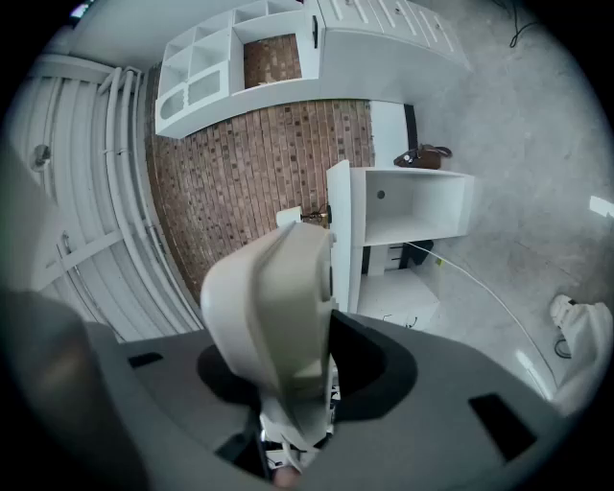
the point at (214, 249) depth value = 1269 millimeters
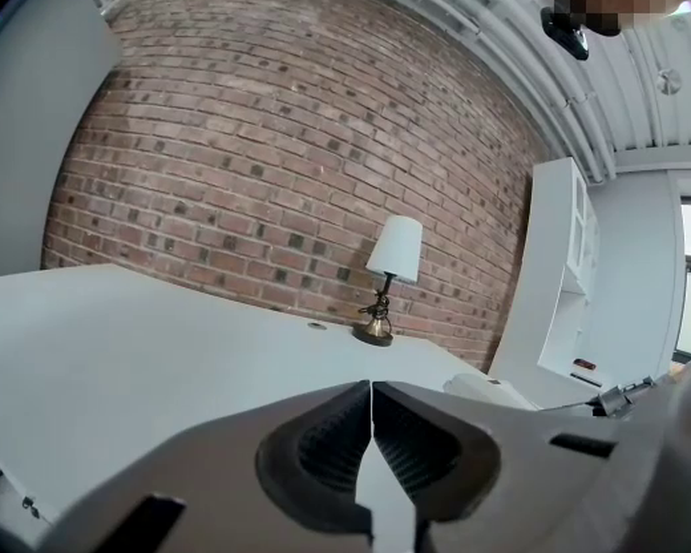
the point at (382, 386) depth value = 94 millimeters
